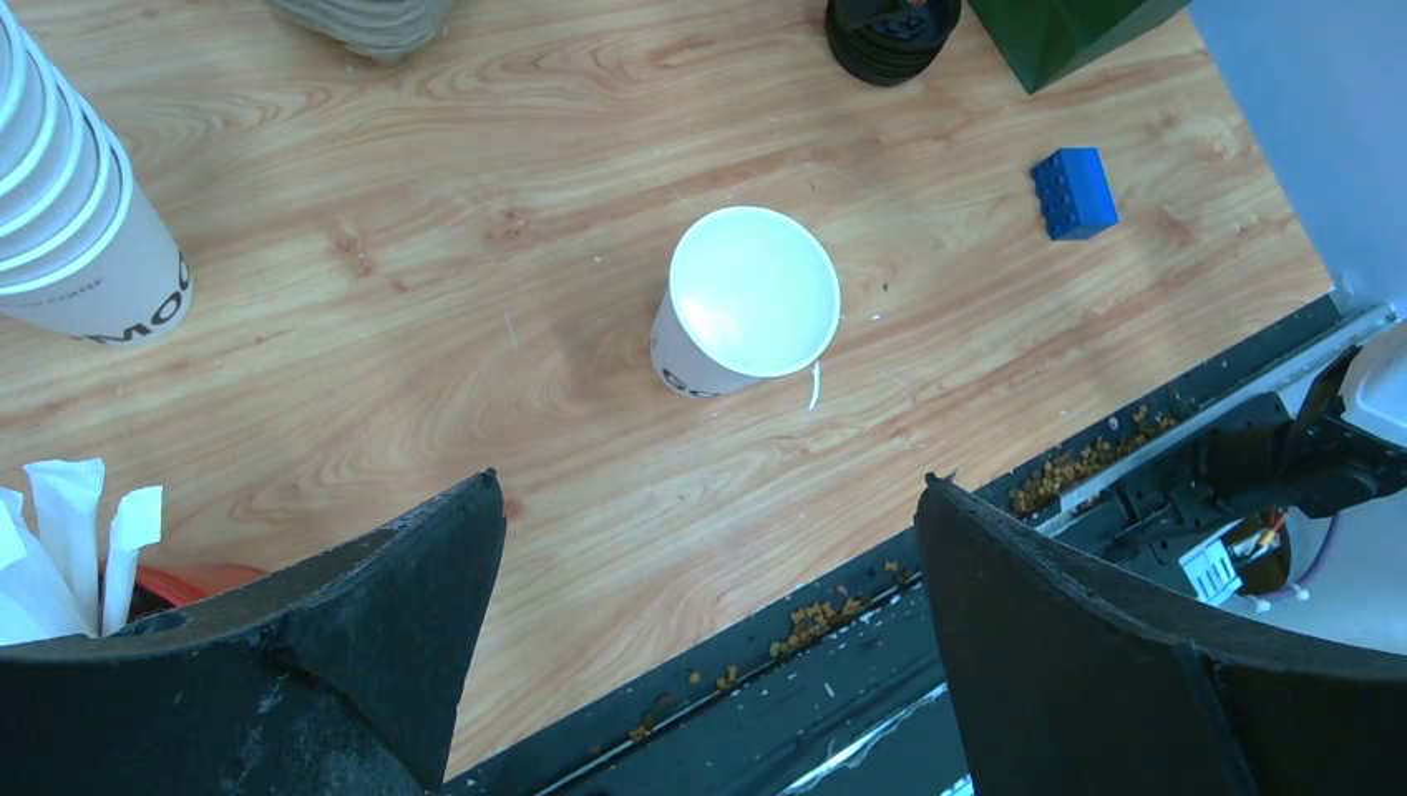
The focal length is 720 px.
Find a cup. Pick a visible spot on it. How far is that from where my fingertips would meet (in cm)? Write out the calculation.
Where the fingertips would meet: pixel (709, 489), depth ≈ 14.9 cm
Cup: pixel (749, 310), depth ≈ 35.0 cm
Ahead = object depth - fingertip depth = 35.0 - 14.9 = 20.1 cm
Right of the fingertips ≈ 1.7 cm
Down from the fingertips ≈ -6.3 cm
Distance = √(ahead² + right² + down²) = √(20.1² + 1.7² + (-6.3)²) = 21.1 cm
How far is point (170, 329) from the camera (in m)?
0.366
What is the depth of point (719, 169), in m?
0.488
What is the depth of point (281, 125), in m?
0.405
